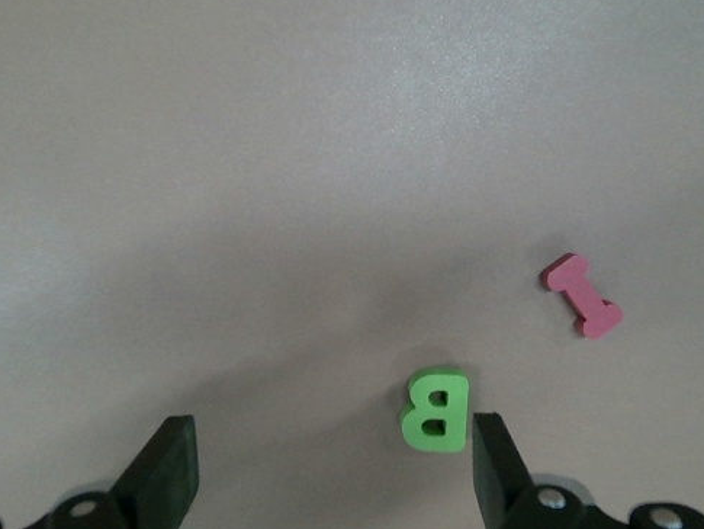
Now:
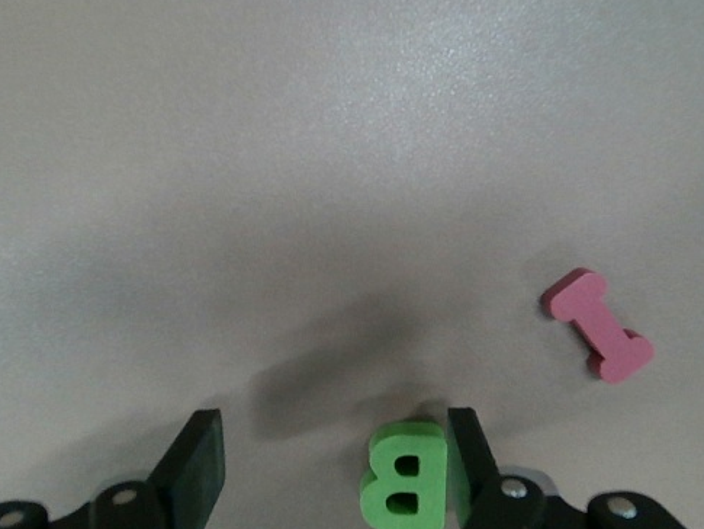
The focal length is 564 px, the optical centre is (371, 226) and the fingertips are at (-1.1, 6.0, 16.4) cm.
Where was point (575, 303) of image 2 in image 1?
[565, 278]
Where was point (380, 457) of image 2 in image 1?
[418, 391]
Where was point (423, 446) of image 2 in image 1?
[450, 383]
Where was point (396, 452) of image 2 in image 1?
[430, 388]
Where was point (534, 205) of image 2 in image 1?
[536, 205]
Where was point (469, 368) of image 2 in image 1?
[484, 327]
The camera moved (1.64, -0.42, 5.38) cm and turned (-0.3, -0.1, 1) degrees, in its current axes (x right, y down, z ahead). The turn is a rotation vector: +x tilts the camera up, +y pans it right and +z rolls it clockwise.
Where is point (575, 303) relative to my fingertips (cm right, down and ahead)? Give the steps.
Same point in image 1: (565, 278)
Lens distortion: small
Corrected for the turn = (565, 278) rotated by (0.3, 0.1, -1) degrees = (567, 272)
Disparity in y = 272 - 303 = -31 px
Pixels from centre = 272 - 226 = 46 px
Depth = (focal length · move down - pixels from centre · move ahead) / disparity = (564 · (-0.42) - 46 · 5.38) / (-31) = (-236.88 - 247.48) / (-31) = -484.36 / (-31) = 15.6 cm
Right of the camera = (x - centre x) · depth / focal length = (575 - 371) · 15.6 / 564 = 5.6 cm
Down from the camera = (y - centre y) · depth / focal length = (303 - 226) · 15.6 / 564 = 2.1 cm
From the fingertips = (right, down, depth) - fingertips = (5.6, 2.1, 15.6) - (-1.1, 6.0, 16.4) = (6.7, -3.9, -0.8) cm
Between the fingers? no
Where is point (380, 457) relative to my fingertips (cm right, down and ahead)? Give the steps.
Same point in image 1: (418, 391)
Lens distortion: small
Corrected for the turn = (418, 391) rotated by (0.3, 0.1, -1) degrees = (422, 387)
Disparity in y = 387 - 457 = -70 px
Pixels from centre = 387 - 226 = 161 px
Depth = (focal length · move down - pixels from centre · move ahead) / disparity = (564 · (-0.42) - 161 · 5.38) / (-70) = (-236.88 - 866.18) / (-70) = -1103.06 / (-70) = 15.8 cm
Right of the camera = (x - centre x) · depth / focal length = (380 - 371) · 15.8 / 564 = 0.3 cm
Down from the camera = (y - centre y) · depth / focal length = (457 - 226) · 15.8 / 564 = 6.5 cm
From the fingertips = (right, down, depth) - fingertips = (0.3, 6.5, 15.8) - (-1.1, 6.0, 16.4) = (1.4, 0.5, -0.6) cm
Between the fingers? yes
